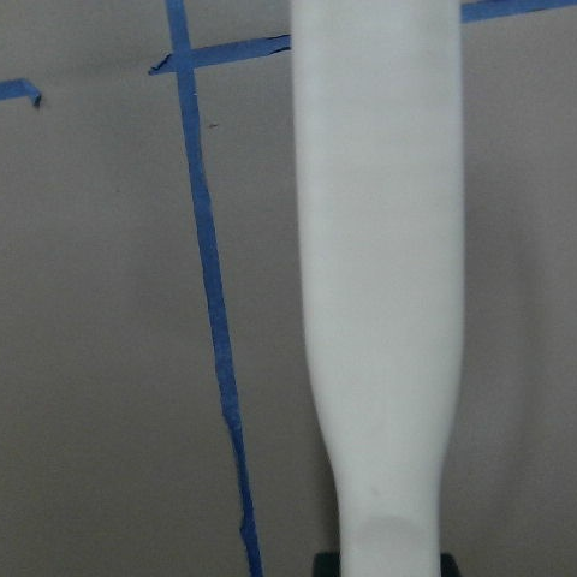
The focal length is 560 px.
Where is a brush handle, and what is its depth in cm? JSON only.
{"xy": [376, 63], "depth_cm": 11.1}
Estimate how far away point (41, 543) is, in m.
0.313
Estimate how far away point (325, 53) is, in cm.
11.4
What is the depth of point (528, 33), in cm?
29.6
